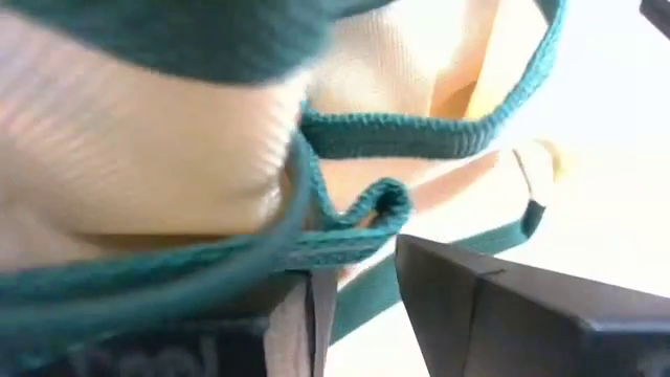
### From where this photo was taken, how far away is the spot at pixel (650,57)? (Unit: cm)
Around 31.9 cm

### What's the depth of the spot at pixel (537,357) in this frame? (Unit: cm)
Around 5.1 cm

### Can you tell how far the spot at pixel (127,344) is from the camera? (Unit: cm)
Around 3.8 cm

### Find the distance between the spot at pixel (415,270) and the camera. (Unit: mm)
Around 86 mm

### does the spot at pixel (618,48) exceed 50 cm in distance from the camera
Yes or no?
No

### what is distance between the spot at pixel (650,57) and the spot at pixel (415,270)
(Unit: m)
Around 0.390 m

